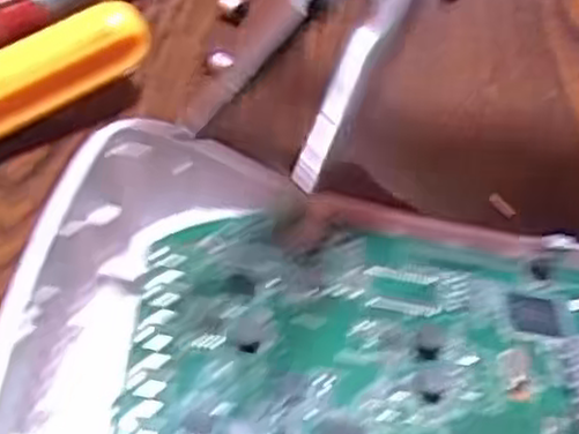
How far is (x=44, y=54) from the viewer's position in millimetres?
251

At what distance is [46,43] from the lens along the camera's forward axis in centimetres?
25.2

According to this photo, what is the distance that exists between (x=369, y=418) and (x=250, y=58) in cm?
15.5

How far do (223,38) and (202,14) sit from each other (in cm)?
1.1

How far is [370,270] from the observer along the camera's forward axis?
0.197 metres

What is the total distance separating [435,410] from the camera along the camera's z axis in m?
0.173

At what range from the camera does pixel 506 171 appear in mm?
261

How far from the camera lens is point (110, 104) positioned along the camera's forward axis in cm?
26.8

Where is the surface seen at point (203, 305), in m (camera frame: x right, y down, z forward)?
(-0.018, 0.018, 0.178)

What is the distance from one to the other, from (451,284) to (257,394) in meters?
0.059

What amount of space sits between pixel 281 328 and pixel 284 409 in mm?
20

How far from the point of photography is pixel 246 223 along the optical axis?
198 mm

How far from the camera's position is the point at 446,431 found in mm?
170

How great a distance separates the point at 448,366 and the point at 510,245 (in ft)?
0.156

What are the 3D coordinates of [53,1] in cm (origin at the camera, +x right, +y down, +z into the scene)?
(-7.4, -6.7, 28.2)

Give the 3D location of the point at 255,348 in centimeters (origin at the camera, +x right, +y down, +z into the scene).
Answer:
(-0.7, 2.7, 17.3)

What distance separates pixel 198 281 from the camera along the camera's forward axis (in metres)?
0.182
